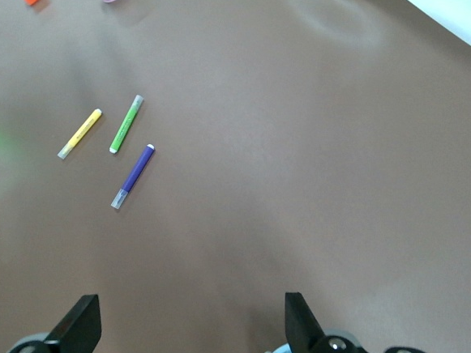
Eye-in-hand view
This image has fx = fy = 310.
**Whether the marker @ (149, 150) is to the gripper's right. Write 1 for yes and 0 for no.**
0

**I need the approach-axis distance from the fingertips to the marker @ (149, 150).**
That'd be 425 millimetres.

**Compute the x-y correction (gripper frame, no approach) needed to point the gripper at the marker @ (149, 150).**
Move the gripper 102 millimetres left and 74 millimetres up.

